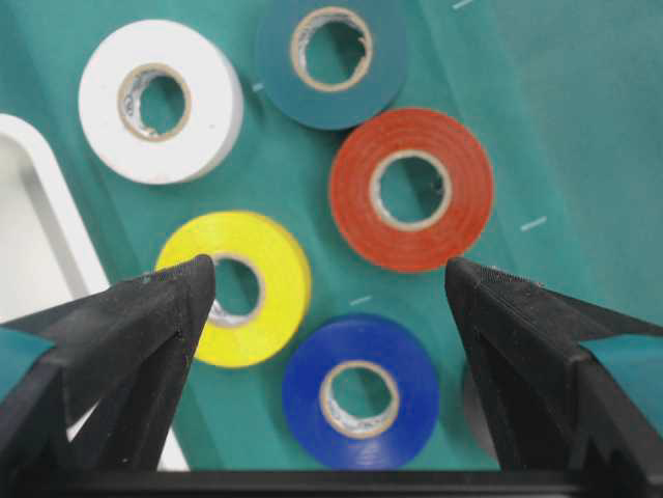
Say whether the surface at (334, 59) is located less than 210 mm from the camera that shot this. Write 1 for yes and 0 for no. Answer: 0
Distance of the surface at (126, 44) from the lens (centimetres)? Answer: 31.5 cm
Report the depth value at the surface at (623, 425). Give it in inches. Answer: 3.4 in
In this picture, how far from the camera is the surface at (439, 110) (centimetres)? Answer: 31.6 cm
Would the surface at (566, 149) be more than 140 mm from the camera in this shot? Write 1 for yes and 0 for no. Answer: 1
